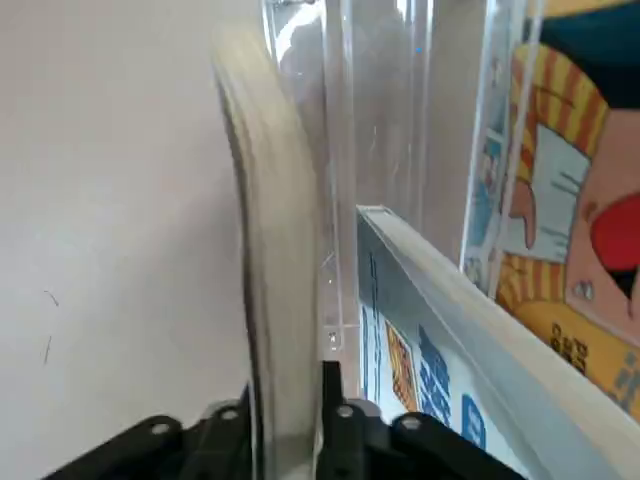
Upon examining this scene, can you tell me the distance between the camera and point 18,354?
1.435 ft

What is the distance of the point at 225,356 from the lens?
43.8 centimetres

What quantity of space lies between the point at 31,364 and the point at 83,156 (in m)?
0.274

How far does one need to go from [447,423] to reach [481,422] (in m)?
0.032

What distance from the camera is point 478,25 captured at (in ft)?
0.937

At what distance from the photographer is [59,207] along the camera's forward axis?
35.7 centimetres

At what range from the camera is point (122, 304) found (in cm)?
40.6

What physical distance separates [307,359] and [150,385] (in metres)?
0.424

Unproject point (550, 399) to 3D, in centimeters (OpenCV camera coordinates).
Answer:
(6.8, 4.7, 11.3)

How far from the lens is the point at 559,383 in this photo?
11.8cm

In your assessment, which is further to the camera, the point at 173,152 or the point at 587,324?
the point at 173,152

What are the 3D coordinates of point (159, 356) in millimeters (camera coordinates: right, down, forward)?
(-184, 131, 438)

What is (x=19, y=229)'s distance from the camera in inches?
14.44

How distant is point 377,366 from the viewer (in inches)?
10.89

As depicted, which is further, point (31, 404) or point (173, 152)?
point (31, 404)

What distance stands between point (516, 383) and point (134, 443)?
115 mm

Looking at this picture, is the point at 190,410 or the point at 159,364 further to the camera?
the point at 190,410

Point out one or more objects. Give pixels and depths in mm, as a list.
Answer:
- book [270, 250]: 101 mm
- rack [341, 120]: 318 mm
